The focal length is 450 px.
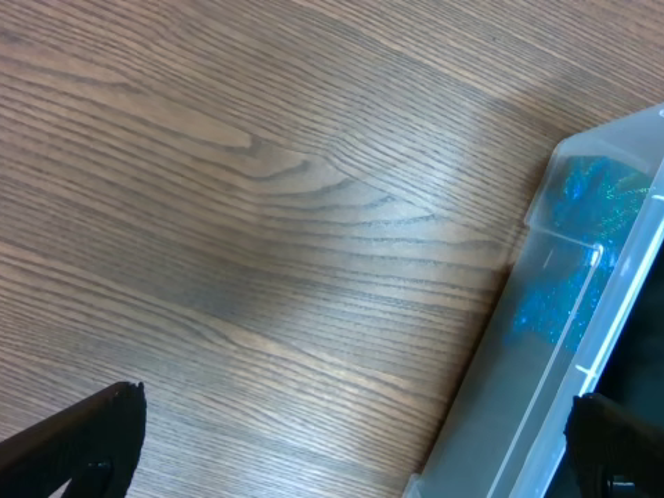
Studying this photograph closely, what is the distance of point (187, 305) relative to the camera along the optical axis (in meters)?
0.306

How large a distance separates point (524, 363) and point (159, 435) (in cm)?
24.8

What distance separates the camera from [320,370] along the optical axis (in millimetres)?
319

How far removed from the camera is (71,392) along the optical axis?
1.017 ft

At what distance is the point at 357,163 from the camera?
0.301 m

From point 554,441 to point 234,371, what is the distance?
0.206 m

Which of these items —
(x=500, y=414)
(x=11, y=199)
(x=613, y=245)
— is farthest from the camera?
(x=11, y=199)

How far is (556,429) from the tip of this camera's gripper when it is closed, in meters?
0.142

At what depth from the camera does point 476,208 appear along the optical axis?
31.0 cm

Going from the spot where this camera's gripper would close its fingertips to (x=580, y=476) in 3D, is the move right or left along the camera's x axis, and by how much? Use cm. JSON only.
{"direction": "right", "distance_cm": 4.5}

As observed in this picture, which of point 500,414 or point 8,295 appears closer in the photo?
point 500,414

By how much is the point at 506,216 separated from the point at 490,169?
0.036 metres

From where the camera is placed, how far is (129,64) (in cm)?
28.3

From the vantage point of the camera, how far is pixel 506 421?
0.770ft

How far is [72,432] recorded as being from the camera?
2.91 inches

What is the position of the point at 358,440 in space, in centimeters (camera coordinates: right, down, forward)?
(2.0, 14.1, 32.8)

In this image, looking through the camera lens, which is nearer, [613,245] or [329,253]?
[613,245]

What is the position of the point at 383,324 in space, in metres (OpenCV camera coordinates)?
(0.037, 0.053, 0.317)

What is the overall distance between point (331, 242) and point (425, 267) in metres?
0.069

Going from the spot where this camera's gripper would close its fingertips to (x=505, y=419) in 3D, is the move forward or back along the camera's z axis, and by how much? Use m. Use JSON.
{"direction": "forward", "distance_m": 0.143}

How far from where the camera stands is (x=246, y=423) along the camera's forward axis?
0.321m

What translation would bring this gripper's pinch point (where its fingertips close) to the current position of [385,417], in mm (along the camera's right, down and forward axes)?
(34, 89, 232)

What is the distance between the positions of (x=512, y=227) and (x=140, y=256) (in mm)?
255

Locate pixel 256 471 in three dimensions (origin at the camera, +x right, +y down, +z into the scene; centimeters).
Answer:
(-5.4, 16.0, 32.6)

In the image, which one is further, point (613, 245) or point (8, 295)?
point (8, 295)

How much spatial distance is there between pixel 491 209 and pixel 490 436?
0.493ft

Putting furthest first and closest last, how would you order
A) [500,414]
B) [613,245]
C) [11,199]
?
[11,199], [500,414], [613,245]
